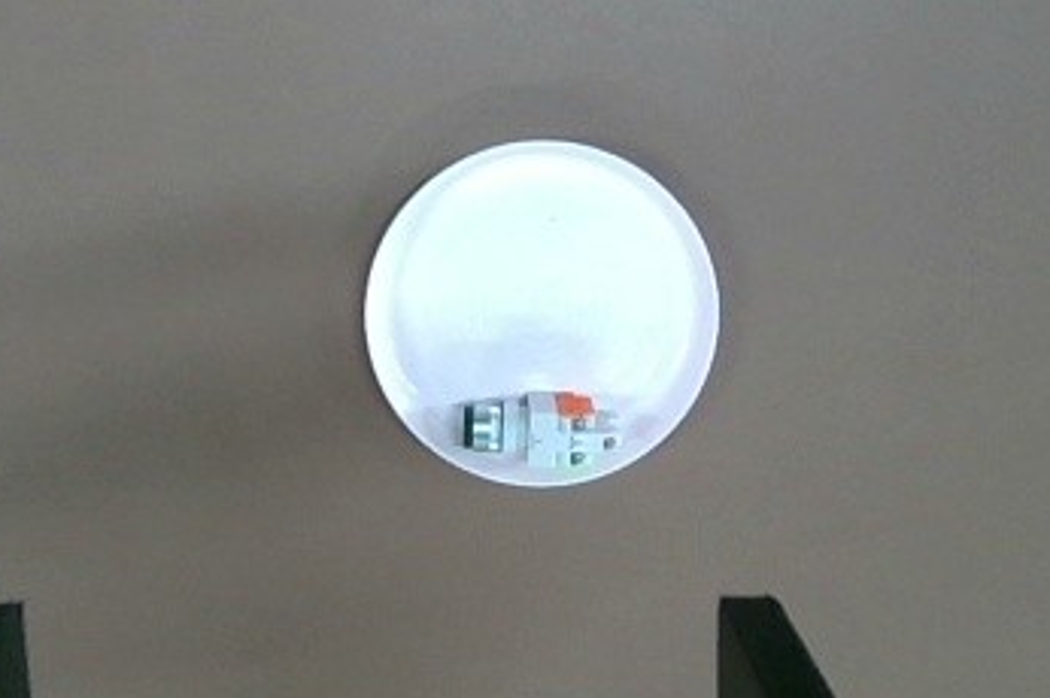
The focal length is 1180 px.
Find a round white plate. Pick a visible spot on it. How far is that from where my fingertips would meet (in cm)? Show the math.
Where the fingertips would meet: at (373, 623), depth ~ 16.4 cm
Round white plate: at (547, 268), depth ~ 62.4 cm
Forward = object depth - fingertip depth = 62.4 - 16.4 = 46.0 cm
Right of the fingertips ~ 6.2 cm
Down from the fingertips ~ -2.1 cm
Straight-line distance = sqrt(forward**2 + right**2 + down**2) = sqrt(46.0**2 + 6.2**2 + (-2.1)**2) = 46.5 cm
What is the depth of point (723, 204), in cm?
62.4
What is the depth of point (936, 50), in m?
0.612
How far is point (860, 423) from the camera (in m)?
0.636
